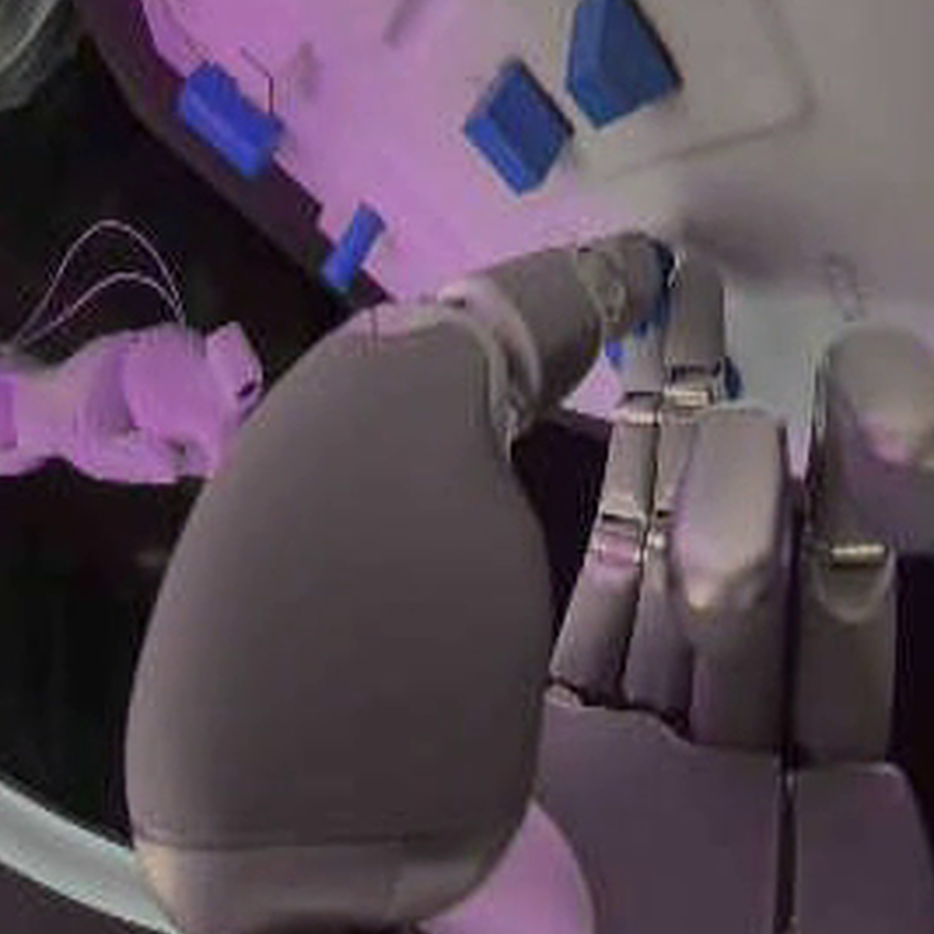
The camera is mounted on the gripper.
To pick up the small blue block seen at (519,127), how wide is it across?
Around 0.021 m
